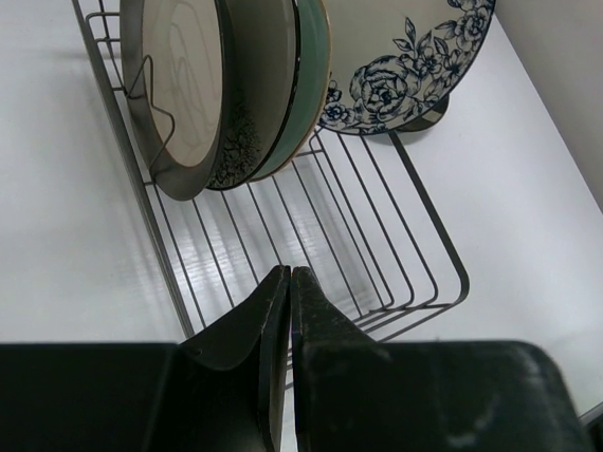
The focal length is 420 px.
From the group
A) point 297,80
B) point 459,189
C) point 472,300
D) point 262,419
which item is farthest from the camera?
point 459,189

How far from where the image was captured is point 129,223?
38.8cm

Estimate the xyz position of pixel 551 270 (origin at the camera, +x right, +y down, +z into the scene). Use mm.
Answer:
(360, 65, 587)

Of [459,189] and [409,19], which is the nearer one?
[409,19]

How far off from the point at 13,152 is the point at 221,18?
0.263 metres

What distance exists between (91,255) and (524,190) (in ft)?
1.967

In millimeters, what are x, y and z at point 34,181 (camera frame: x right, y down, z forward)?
(-239, -40, 370)

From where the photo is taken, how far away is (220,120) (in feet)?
0.860

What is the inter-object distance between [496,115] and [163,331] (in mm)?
614

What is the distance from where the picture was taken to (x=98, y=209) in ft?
1.253

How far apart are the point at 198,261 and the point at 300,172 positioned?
161 mm

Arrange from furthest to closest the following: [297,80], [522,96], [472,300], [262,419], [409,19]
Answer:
[522,96] → [472,300] → [409,19] → [297,80] → [262,419]

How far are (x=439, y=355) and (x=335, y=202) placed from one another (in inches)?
17.84

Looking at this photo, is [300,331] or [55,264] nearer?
[300,331]

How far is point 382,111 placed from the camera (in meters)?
0.377

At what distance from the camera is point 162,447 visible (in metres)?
0.031

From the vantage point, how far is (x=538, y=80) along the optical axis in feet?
2.581

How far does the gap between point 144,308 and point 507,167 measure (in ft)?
1.837

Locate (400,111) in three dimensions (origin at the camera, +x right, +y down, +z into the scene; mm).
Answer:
(89, -104, 373)

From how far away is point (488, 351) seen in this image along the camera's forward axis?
0.034 metres

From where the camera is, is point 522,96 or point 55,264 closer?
point 55,264

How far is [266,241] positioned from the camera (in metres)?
0.431

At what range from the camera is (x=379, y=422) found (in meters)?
0.030
